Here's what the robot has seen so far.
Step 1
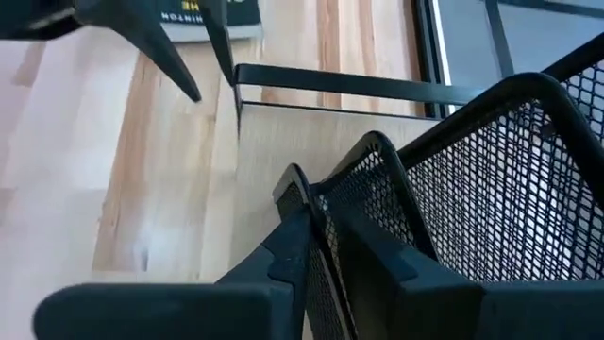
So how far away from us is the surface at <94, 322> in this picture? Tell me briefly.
I'd say 0.035 m.
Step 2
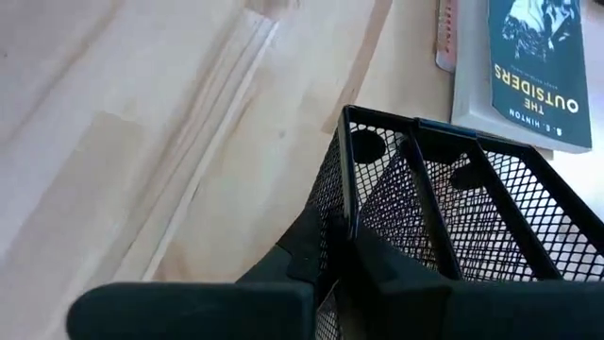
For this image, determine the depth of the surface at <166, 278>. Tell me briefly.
The camera is 0.211 m from the surface at <166, 278>.
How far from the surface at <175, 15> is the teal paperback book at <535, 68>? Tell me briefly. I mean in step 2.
Around 0.325 m, point to point.
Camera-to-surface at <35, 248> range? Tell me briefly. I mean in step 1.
0.265 m or so.
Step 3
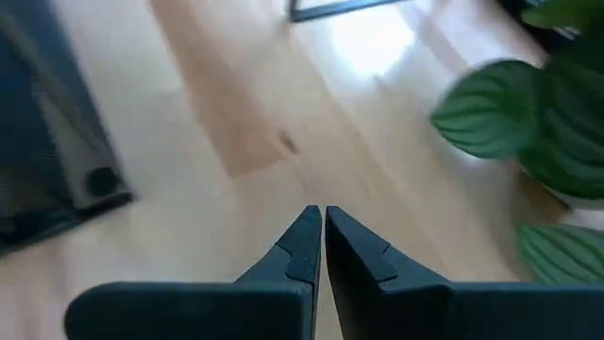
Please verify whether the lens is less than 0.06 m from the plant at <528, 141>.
Nope.
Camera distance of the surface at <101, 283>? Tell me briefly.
It's roughly 0.142 m from the lens.
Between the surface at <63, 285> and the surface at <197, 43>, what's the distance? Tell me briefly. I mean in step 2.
I get 0.199 m.
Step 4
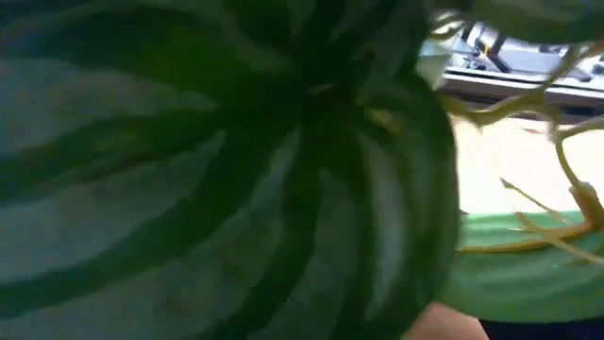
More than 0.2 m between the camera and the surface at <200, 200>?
Nope.
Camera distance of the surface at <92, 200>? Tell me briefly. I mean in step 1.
Its depth is about 0.283 m.
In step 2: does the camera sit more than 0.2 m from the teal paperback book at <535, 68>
Yep.
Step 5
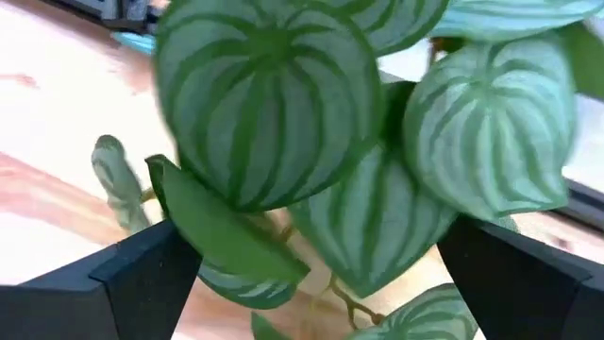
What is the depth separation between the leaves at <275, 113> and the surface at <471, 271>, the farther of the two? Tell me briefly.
Looks like 0.022 m.
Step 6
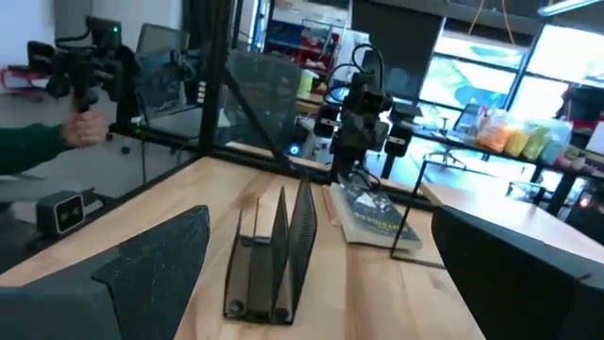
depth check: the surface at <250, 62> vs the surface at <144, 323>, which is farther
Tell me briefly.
It would be the surface at <250, 62>.
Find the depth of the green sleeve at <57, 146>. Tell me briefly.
Somewhere near 0.580 m.
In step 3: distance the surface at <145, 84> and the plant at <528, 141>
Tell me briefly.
~0.223 m
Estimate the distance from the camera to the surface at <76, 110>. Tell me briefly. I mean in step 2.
I'd say 0.223 m.
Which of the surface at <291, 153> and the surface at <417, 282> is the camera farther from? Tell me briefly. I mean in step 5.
The surface at <417, 282>, it's more distant.
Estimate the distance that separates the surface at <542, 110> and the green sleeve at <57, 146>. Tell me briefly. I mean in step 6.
About 4.452 m apart.
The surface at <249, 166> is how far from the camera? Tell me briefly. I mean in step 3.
Approximately 0.184 m.
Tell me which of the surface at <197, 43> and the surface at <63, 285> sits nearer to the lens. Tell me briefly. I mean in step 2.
The surface at <63, 285>, I think.
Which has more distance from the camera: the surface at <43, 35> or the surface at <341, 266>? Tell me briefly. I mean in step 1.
Probably the surface at <43, 35>.
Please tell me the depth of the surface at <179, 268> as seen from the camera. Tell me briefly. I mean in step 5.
0.085 m.
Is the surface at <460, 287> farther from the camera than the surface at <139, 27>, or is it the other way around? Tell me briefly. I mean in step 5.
It's the surface at <139, 27>.
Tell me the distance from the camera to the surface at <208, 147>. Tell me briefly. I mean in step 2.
The surface at <208, 147> sits about 0.235 m away.
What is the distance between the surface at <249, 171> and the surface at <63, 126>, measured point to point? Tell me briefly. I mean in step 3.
Looks like 0.106 m.
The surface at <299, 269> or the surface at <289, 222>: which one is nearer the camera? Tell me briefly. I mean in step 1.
The surface at <299, 269> is the nearer one.
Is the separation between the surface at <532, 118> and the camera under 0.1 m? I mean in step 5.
Yep.
